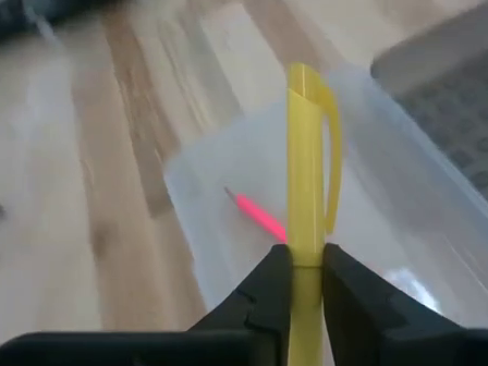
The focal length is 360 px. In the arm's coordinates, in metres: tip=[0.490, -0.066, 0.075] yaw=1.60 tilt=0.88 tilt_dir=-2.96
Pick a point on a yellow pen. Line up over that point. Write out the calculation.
Yellow pen: at (303, 163)
Going straight down, the gripper lands at: (301, 258)
Offset right in the image ≈ 0.003 m
Offset up in the image ≈ 0.022 m
Image right, in the arm's axes = (cos(yaw), sin(yaw)) = (cos(1.60), sin(1.60)) = (-0.029, 1.000)
Image up, in the arm's axes = (-sin(yaw), cos(yaw)) = (-1.000, -0.029)
Move = offset right * image right + offset up * image up = 0.003 * (-0.029, 1.000) + 0.022 * (-1.000, -0.029) = (-0.022, 0.002) m
Goal = tip + move = (0.490, -0.066) + (-0.022, 0.002) = (0.468, -0.064) m
Length of the move = sqrt((-0.022)^2 + 0.002^2) = 0.022 m
Lined up before moving (within 0.02 m)? 0.022 >= 0.02, so no
